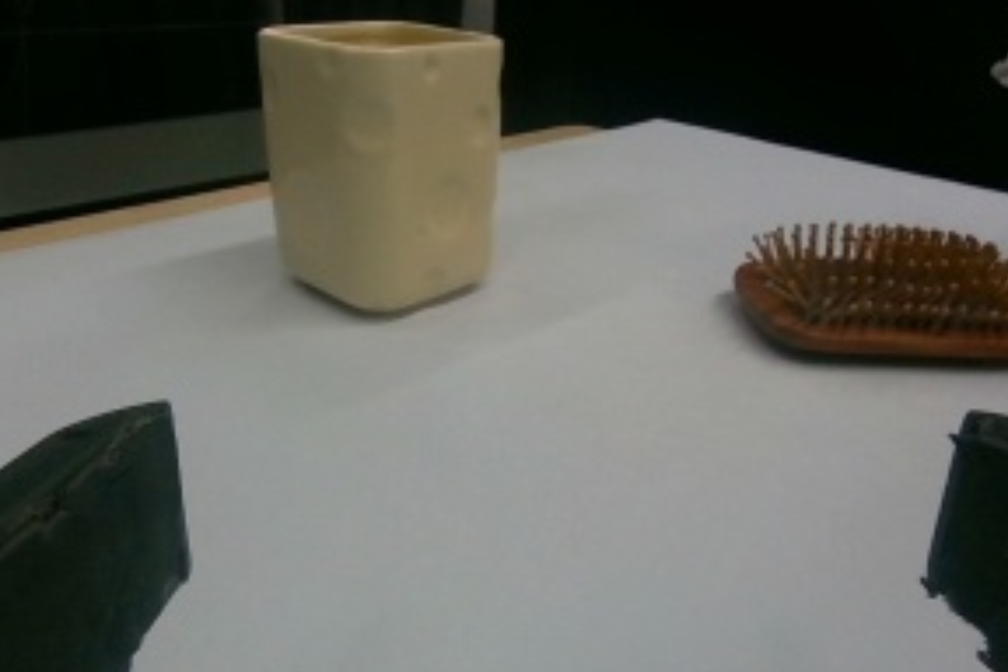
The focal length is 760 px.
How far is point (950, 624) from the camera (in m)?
0.196
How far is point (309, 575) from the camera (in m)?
0.202
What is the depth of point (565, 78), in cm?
149.8
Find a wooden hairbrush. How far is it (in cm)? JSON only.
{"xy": [855, 292], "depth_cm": 32.6}
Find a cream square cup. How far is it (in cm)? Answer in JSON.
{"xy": [379, 89], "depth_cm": 28.3}
